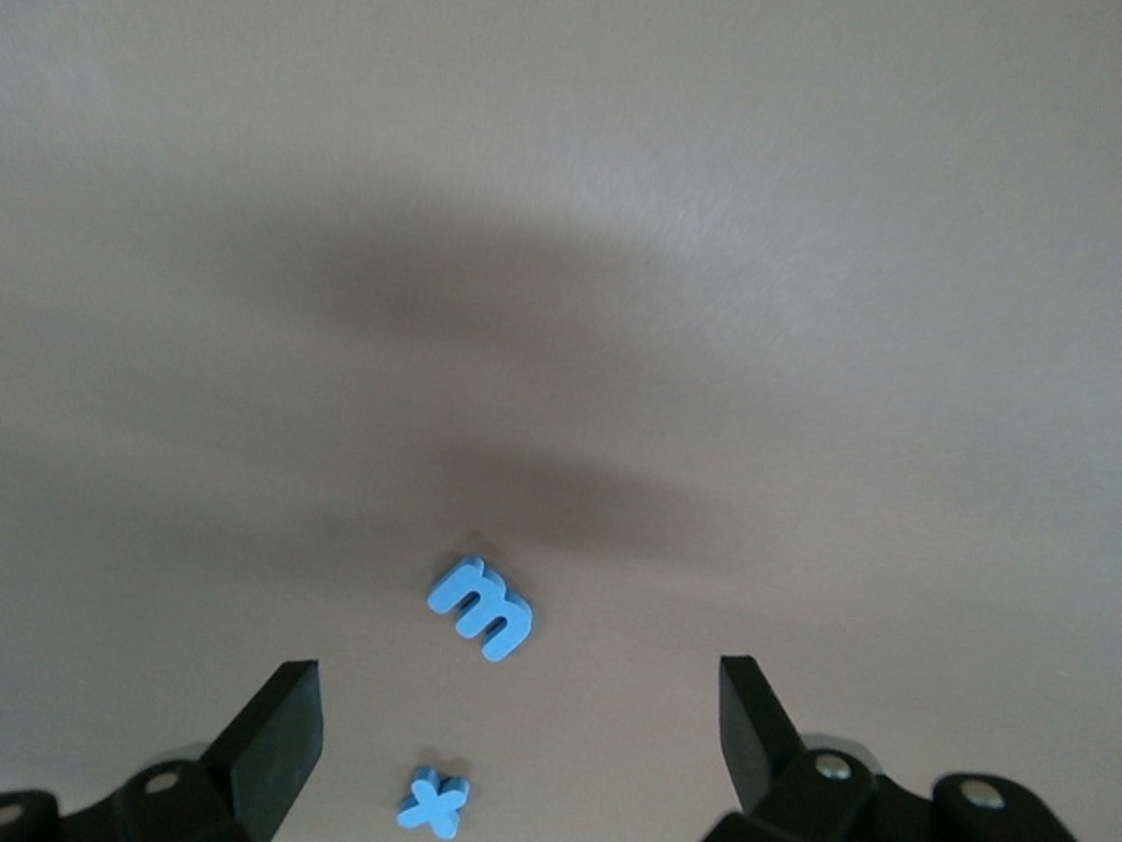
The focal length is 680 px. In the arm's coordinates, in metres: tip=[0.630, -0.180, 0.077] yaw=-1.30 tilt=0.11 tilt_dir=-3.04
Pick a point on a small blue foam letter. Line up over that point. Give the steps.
Small blue foam letter: at (474, 586)
Spot straight below the gripper: (536, 538)
Error right in the image ≈ -0.022 m
Error up in the image ≈ -0.016 m
Image right, in the arm's axes = (cos(yaw), sin(yaw)) = (cos(-1.30), sin(-1.30)) = (0.267, -0.964)
Image up, in the arm's axes = (-sin(yaw), cos(yaw)) = (0.964, 0.267)
Move = error right × image right + error up × image up = -0.022 × (0.267, -0.964) + (-0.016) × (0.964, 0.267) = (-0.021, 0.017) m
Target = tip + move = (0.630, -0.180) + (-0.021, 0.017) = (0.609, -0.163) m
Length of the move = √((-0.021)² + 0.017²) = 0.027 m
Lined up before the move (within 0.02 m)? 0.027 ≥ 0.02, so no
